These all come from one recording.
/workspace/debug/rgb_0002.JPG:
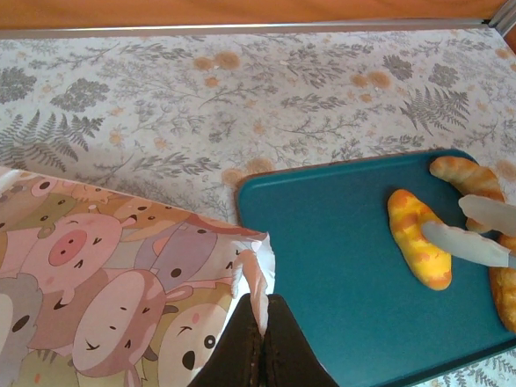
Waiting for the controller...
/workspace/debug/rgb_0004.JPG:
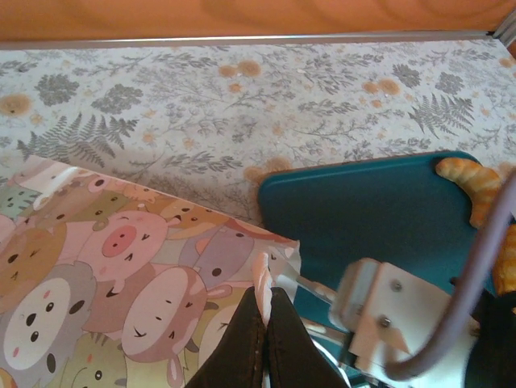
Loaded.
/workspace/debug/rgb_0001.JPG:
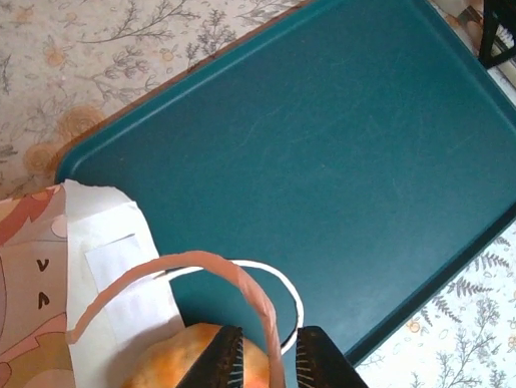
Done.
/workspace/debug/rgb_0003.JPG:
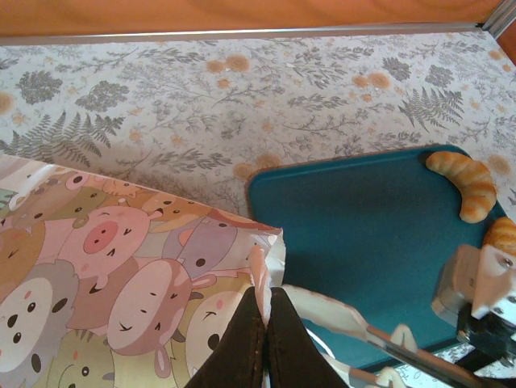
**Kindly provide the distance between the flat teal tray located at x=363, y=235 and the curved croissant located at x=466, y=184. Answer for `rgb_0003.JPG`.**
about 18.6cm

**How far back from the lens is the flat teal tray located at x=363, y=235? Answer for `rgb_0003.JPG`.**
about 42.5cm

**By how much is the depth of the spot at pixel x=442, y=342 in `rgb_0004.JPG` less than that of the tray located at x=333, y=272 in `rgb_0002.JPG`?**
29.6cm

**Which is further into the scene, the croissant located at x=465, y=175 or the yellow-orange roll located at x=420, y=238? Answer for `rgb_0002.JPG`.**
the croissant

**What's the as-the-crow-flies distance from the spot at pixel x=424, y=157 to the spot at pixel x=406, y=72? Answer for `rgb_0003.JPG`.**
about 20.0cm

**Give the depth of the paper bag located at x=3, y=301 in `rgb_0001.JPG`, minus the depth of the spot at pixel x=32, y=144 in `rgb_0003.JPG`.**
-27.1cm

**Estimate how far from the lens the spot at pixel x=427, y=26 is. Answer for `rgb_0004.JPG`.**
about 69.2cm

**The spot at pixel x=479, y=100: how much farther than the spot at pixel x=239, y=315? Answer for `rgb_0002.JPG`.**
about 53.2cm

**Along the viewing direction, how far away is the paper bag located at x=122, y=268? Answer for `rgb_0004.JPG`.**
about 23.9cm

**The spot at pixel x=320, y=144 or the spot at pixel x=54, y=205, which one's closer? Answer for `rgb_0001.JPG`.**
the spot at pixel x=54, y=205

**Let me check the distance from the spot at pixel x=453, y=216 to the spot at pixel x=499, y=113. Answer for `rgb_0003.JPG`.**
about 28.1cm

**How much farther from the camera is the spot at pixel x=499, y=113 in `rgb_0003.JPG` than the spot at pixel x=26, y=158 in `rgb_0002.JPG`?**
18.5cm

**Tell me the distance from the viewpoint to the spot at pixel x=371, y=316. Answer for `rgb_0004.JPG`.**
about 15.9cm

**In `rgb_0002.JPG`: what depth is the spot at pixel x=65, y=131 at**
about 43.0cm

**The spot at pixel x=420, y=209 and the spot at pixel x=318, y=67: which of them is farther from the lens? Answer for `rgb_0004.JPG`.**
the spot at pixel x=318, y=67

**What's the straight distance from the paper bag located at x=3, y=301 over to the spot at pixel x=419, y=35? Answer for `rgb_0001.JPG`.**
about 39.8cm

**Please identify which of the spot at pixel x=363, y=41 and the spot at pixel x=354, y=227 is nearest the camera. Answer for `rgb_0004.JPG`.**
the spot at pixel x=354, y=227

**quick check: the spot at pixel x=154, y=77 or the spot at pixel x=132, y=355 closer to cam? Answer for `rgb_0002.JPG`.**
the spot at pixel x=132, y=355

